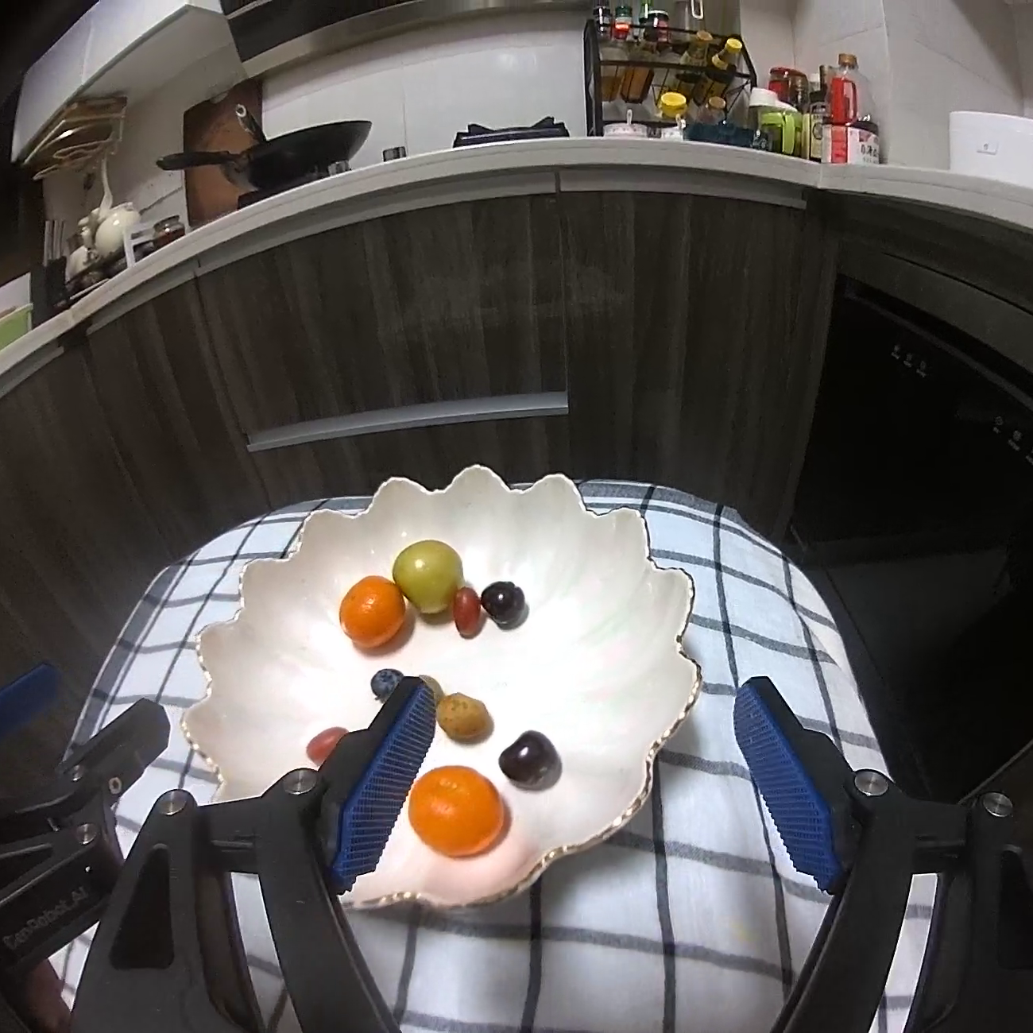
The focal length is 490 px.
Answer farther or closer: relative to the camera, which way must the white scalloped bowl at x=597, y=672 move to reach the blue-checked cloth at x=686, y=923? closer
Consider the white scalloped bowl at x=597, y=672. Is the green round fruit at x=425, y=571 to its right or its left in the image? left
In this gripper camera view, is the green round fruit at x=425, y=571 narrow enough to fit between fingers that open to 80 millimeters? yes
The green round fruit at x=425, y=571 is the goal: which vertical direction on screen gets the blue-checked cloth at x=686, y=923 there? up
